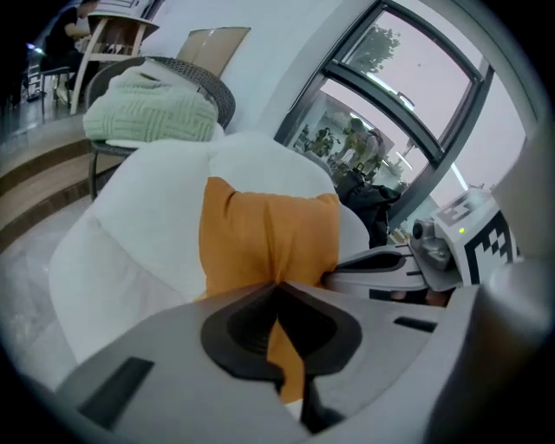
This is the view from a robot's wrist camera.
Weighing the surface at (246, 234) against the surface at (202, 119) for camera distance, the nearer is the surface at (246, 234).
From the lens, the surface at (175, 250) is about 224 millimeters away.
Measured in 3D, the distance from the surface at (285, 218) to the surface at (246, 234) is 39 millimeters.
